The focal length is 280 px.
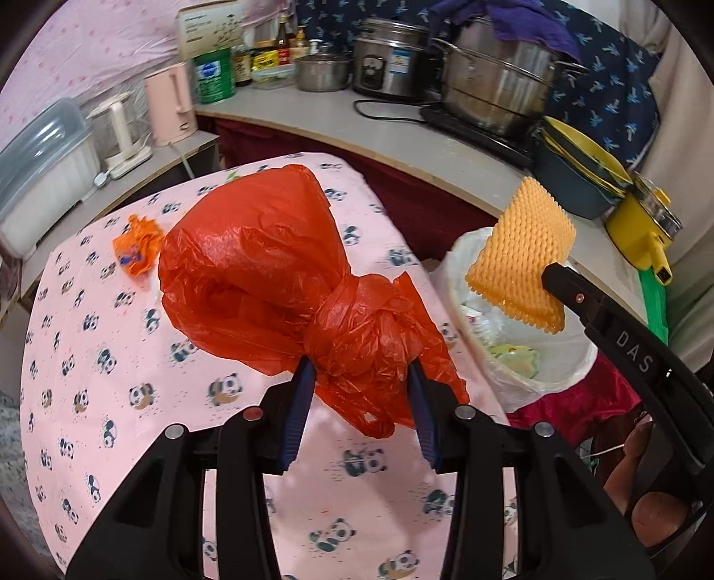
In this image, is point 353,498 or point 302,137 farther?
point 302,137

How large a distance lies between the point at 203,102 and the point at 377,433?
0.997 m

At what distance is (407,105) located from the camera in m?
0.645

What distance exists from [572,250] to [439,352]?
40.5 centimetres

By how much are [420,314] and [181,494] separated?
113 mm

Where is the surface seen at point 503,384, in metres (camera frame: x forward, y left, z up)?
(0.245, -0.151, -0.099)

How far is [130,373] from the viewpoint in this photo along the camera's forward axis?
21.3 cm

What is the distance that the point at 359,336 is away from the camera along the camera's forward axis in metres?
0.106

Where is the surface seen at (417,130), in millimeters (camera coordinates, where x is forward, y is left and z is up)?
(526, -133, 351)

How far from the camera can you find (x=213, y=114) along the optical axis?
59.5cm

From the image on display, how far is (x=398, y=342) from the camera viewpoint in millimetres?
108

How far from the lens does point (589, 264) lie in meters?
0.339

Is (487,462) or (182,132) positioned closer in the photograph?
(487,462)

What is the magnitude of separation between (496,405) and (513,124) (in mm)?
567

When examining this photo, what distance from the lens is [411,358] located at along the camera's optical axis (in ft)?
0.360

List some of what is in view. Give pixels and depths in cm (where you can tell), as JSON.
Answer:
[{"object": "crumpled orange wrapper", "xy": [139, 246], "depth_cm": 26.9}, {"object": "bin", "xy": [460, 254], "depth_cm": 33.4}, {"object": "tied red plastic bag", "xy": [272, 272], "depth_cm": 9.9}, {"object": "pink panda tablecloth", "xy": [112, 357]}, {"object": "foam net", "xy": [522, 250]}]

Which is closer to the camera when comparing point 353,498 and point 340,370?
point 340,370

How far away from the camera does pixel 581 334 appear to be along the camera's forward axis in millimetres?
300
